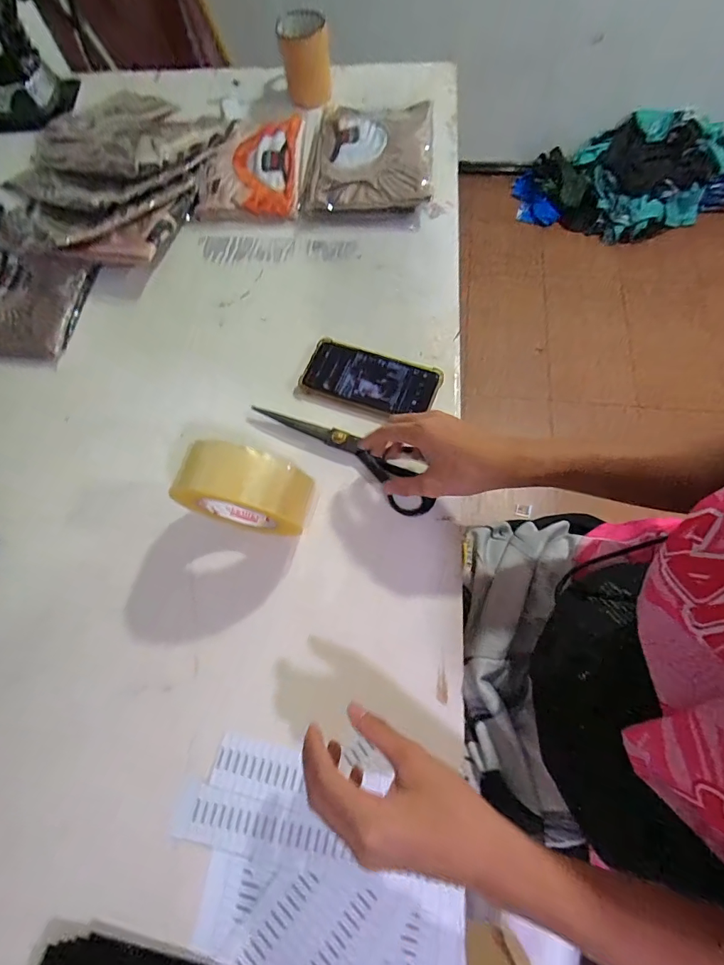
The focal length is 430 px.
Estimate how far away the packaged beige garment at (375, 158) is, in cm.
66.1
